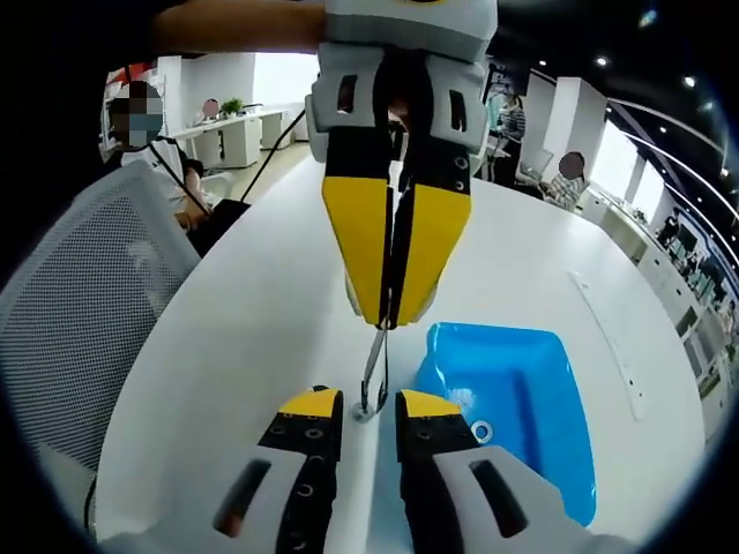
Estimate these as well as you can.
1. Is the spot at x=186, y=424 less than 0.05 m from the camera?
No.
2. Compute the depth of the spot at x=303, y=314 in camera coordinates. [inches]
Roughly 8.5 in.
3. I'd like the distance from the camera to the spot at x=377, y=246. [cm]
Roughly 7.3 cm.
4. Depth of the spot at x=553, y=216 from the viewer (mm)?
Roughly 569 mm.
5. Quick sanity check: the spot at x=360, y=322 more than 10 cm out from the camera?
Yes.
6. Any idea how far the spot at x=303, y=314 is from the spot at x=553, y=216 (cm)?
Roughly 74.6 cm.
